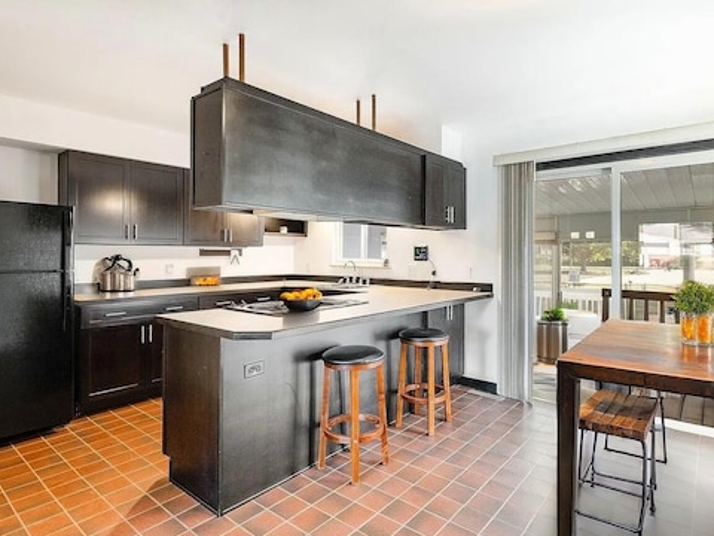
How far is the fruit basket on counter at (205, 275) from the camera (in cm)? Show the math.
Endpoints: (186, 276), (221, 276)
Actual size ≈ 39.2 cm
Apparent size = 221 - 186 = 35 px
Focal length ≈ 430 px
Depth = focal length · actual size / apparent size = 430 · 39.2 / 35 = 481.6 cm
